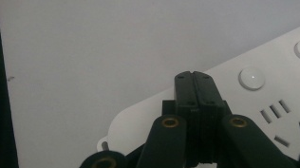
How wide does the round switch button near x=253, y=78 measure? The real width of the round switch button near x=253, y=78 is roughly 1.5 cm.
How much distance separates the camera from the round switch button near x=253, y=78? Seen from the camera, the round switch button near x=253, y=78 lies at a depth of 11.8 cm.
